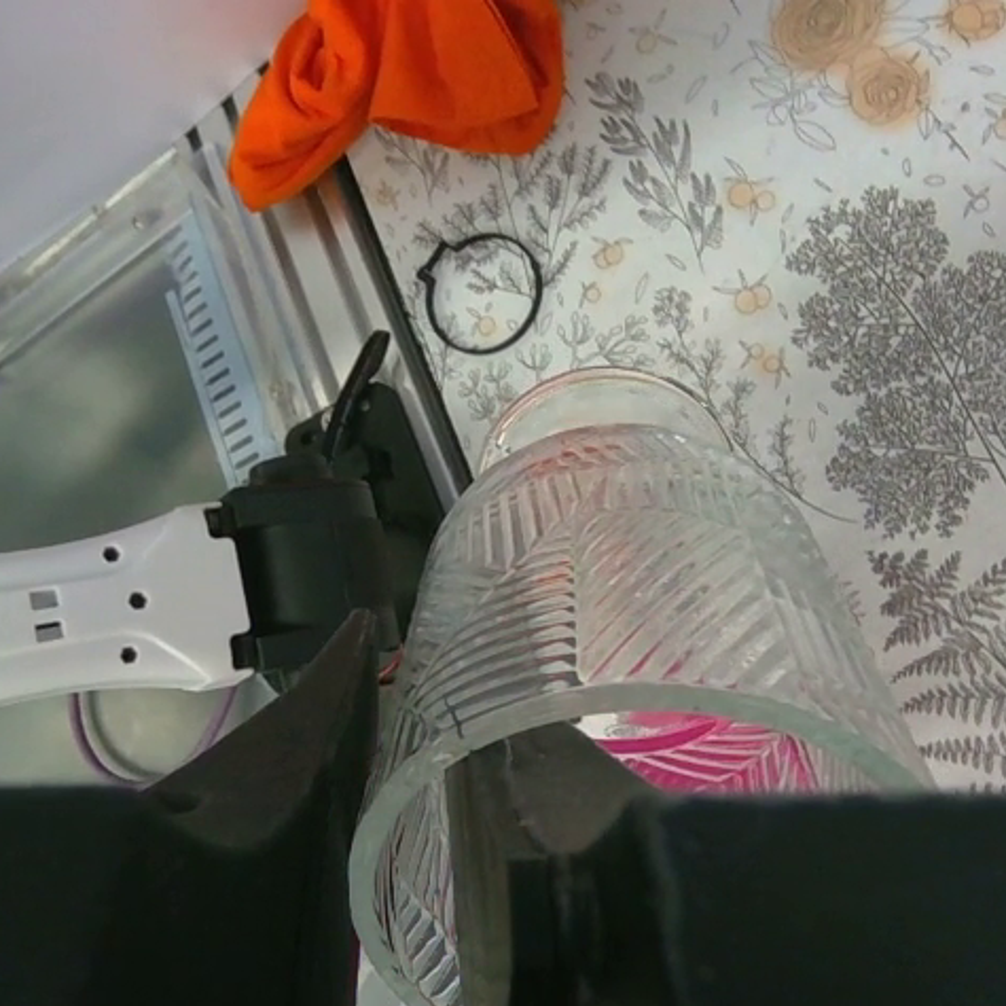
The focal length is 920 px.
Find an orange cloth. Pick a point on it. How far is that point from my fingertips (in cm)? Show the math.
Where the fingertips would meet: at (412, 631), depth ≈ 14.9 cm
Orange cloth: at (437, 68), depth ≈ 43.3 cm
Forward = object depth − fingertip depth = 43.3 − 14.9 = 28.4 cm
Right of the fingertips ≈ 1.0 cm
Down from the fingertips ≈ -23.2 cm
Straight-line distance = √(forward² + right² + down²) = √(28.4² + 1.0² + (-23.2)²) = 36.7 cm
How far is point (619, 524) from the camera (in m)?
0.12
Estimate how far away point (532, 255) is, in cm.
44.7
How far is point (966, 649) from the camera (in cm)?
35.7
